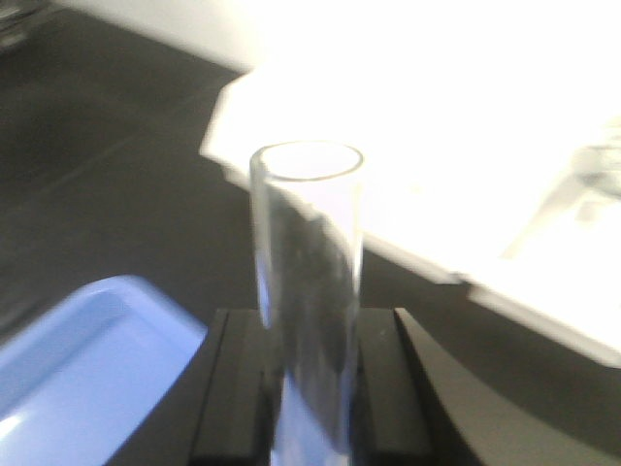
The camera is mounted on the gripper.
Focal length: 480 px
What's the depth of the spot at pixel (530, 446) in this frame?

62 millimetres.

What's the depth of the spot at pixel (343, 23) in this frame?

632 millimetres.

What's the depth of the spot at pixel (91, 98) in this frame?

739 millimetres.

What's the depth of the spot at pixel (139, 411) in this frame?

395 millimetres.

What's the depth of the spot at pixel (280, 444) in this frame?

102 millimetres.

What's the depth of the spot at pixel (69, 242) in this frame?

531 millimetres.

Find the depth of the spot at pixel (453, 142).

602 millimetres.

